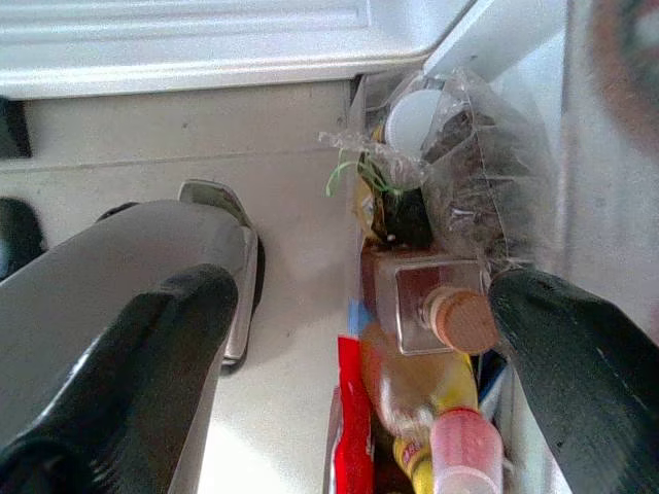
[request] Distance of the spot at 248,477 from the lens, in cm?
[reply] 60.3 cm
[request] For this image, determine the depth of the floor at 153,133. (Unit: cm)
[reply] 54.3 cm
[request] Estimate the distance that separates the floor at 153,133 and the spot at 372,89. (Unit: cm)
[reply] 28.8 cm
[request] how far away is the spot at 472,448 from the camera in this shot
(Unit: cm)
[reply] 22.9 cm
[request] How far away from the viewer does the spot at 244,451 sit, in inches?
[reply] 23.6 in
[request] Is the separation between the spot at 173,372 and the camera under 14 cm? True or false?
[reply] true
